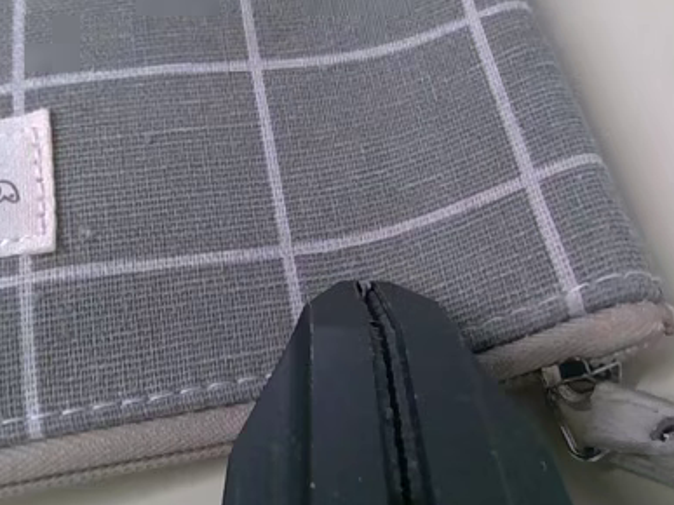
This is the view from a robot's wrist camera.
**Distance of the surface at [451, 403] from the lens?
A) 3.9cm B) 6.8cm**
B

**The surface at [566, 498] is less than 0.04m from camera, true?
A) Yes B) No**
B

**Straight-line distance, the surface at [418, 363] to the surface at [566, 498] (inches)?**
0.8in

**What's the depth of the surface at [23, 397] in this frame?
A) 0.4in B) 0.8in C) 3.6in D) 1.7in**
C

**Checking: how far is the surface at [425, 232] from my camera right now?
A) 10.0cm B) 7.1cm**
A

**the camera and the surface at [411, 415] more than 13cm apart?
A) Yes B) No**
B

